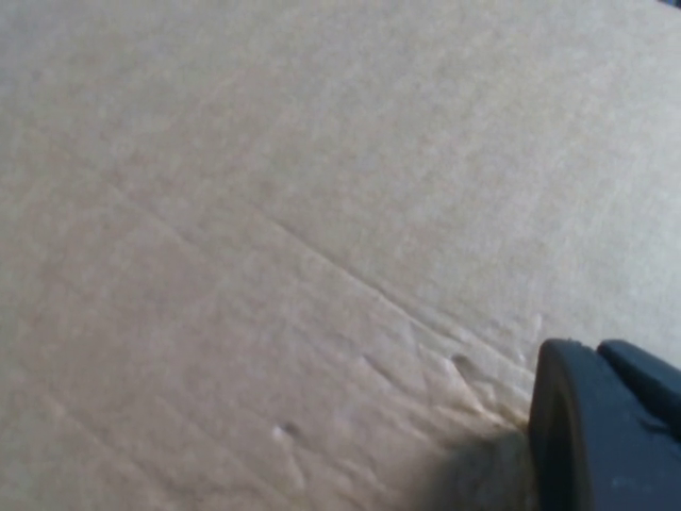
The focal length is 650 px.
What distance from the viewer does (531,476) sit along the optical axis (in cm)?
11.6

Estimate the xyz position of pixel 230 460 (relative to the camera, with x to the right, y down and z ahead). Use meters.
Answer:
(-0.020, 0.035, 0.114)

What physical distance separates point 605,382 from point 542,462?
0.063 feet

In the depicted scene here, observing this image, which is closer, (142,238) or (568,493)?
(568,493)

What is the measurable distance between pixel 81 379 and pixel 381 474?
0.057 m

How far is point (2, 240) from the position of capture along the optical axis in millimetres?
133

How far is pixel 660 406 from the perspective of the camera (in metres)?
0.094

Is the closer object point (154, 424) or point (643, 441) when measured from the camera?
point (643, 441)

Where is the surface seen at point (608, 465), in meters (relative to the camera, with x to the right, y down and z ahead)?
(0.032, 0.025, 0.080)

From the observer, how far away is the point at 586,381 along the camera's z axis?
101mm

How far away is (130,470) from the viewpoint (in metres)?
0.112

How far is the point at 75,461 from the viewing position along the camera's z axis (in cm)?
11.2

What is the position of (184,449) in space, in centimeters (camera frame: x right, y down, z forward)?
(-2.8, 3.3, 11.4)

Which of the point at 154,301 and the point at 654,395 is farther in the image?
the point at 154,301

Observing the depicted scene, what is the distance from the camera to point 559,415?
0.100 m

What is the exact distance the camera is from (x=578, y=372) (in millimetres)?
104

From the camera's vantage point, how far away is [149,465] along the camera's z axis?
0.112 meters

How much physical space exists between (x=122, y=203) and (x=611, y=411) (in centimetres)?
10.3

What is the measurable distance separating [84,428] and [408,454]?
0.057m

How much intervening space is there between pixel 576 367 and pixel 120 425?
7.9cm
